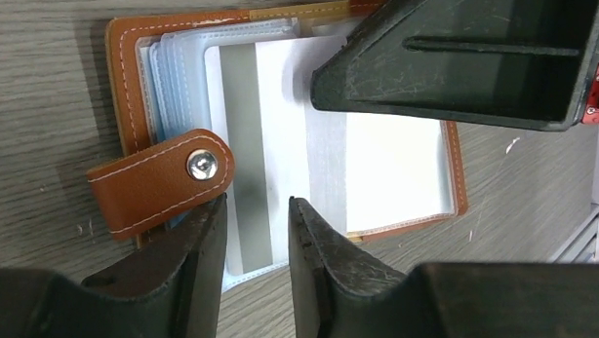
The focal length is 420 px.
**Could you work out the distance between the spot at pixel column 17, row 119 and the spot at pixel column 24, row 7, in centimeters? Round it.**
About 3 cm, straight-line.

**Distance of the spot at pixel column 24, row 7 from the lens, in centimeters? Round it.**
It's about 10 cm away.

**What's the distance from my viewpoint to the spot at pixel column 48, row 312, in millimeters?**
Approximately 33 mm.

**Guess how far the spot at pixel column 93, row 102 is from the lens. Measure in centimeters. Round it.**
12 cm from the camera.

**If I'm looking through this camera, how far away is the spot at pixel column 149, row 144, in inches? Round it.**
5 in, roughly.

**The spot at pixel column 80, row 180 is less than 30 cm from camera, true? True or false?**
true

